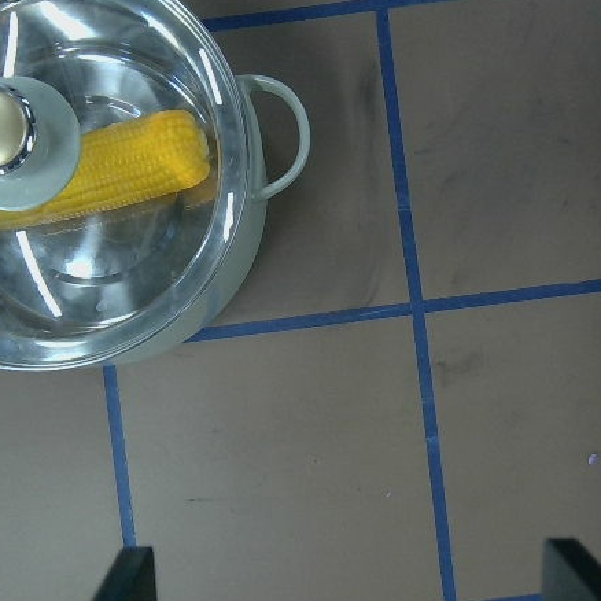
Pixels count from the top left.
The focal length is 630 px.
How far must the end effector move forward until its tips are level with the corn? Roughly 24.7 cm ahead of the tips.
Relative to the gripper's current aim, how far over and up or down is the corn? Move 10.5 cm left and 13.8 cm up.
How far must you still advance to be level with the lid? Around 26.1 cm forward.
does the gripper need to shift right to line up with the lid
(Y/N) N
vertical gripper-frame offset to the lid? You need 5.2 cm up.
